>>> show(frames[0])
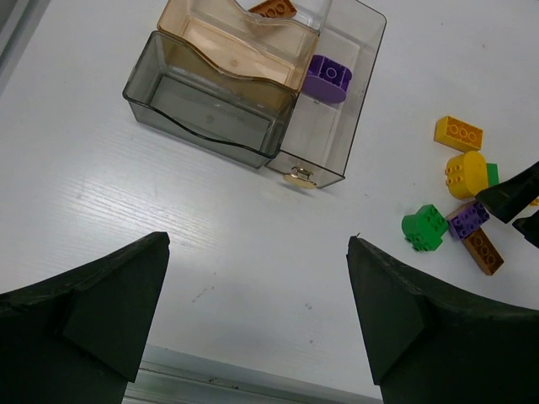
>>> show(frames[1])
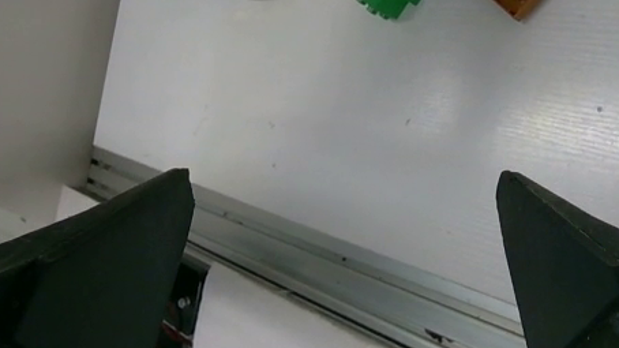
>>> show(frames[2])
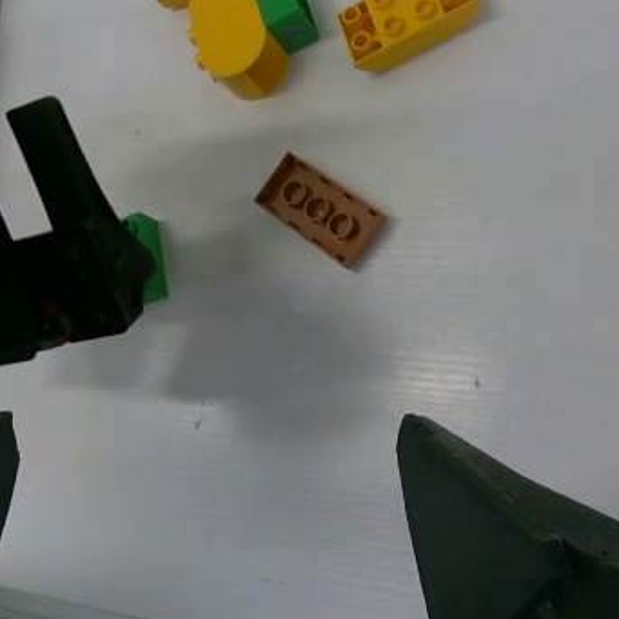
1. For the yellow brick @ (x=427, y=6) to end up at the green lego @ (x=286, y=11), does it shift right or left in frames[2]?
left
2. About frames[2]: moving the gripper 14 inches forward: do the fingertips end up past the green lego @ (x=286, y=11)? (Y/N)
Y
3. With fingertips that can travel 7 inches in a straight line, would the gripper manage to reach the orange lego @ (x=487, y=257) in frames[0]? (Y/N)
N
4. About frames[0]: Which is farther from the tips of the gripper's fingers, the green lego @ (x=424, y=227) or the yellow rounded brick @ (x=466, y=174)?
the yellow rounded brick
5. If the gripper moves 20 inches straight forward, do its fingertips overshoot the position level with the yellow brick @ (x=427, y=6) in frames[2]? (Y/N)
Y
